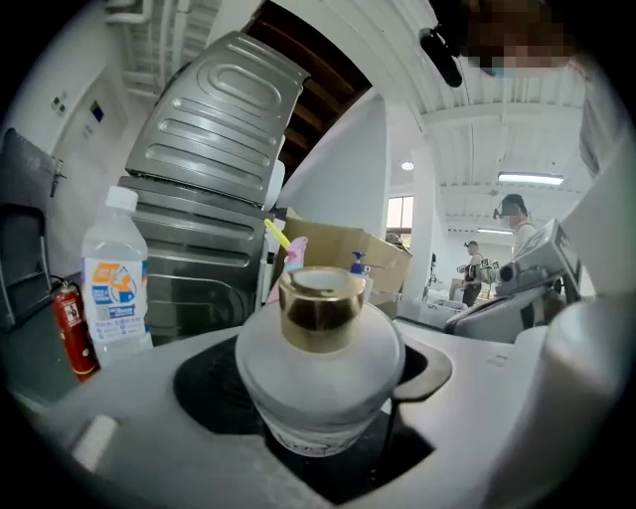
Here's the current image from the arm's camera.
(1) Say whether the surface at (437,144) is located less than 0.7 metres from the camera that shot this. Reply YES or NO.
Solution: NO.
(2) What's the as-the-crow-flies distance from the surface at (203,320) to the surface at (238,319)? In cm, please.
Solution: 12.5 centimetres.
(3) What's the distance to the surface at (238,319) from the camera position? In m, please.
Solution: 0.479 metres.
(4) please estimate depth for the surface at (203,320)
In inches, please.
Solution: 15.5 inches.
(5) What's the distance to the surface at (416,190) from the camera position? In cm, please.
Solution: 157.2 centimetres.
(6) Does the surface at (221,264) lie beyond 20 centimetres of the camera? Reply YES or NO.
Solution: YES.
